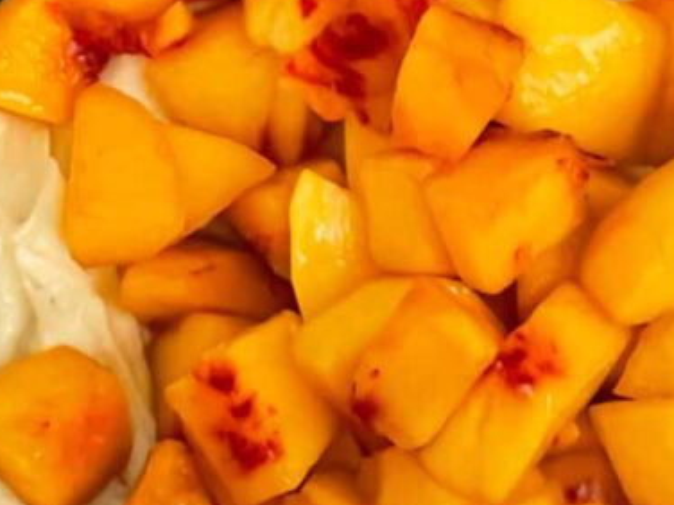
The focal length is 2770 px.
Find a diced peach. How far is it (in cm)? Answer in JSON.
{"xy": [526, 396], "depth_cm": 42.2}
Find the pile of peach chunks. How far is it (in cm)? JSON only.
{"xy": [488, 283], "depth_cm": 43.4}
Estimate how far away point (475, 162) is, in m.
0.439
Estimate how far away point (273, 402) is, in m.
0.430
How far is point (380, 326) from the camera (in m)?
0.432
